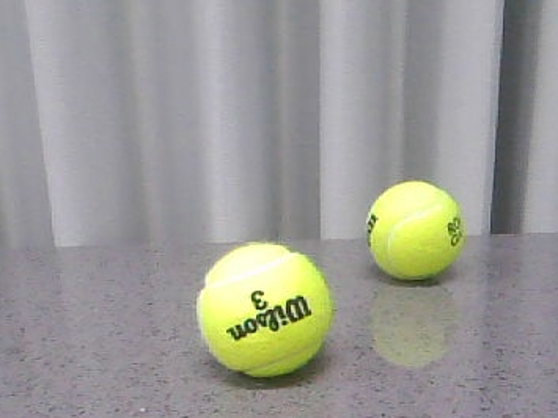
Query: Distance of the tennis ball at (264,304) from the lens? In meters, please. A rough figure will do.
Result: About 0.36 meters.
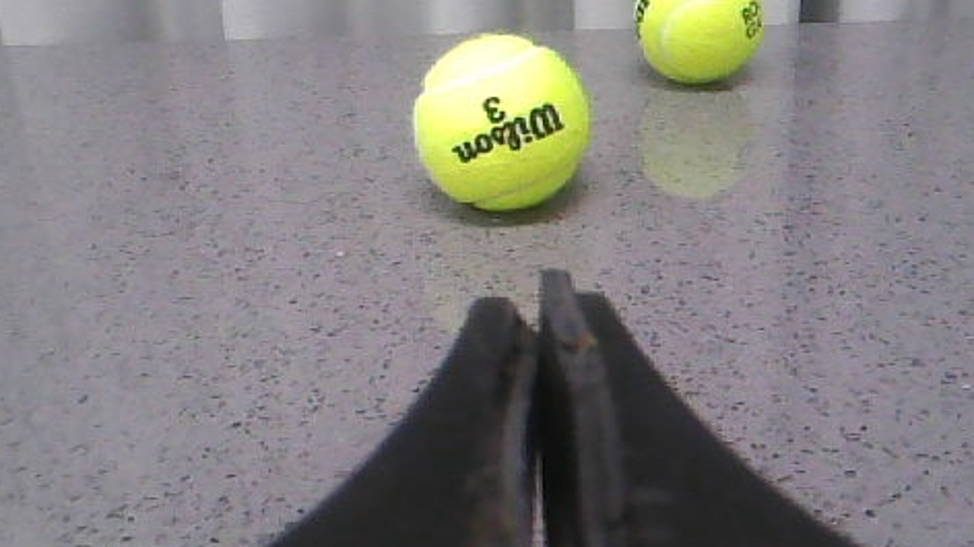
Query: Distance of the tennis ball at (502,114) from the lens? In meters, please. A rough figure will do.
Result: About 0.36 meters.
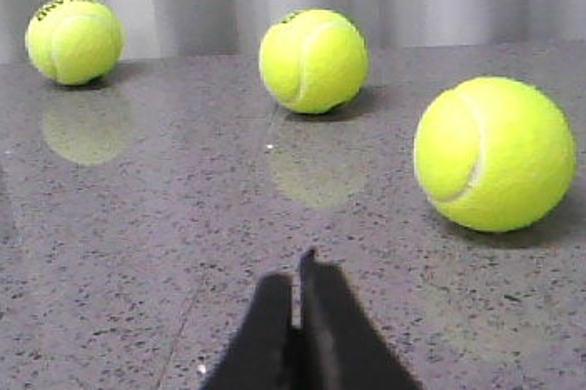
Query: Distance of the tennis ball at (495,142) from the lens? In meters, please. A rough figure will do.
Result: About 0.33 meters.
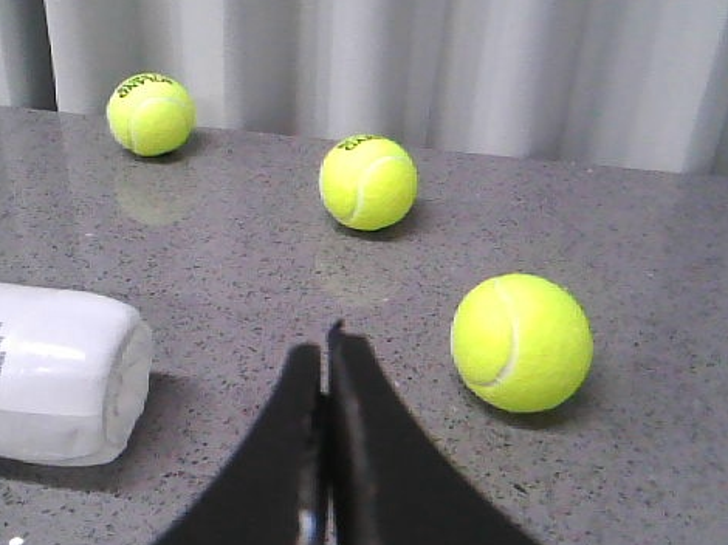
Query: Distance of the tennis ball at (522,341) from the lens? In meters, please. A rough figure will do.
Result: About 0.35 meters.
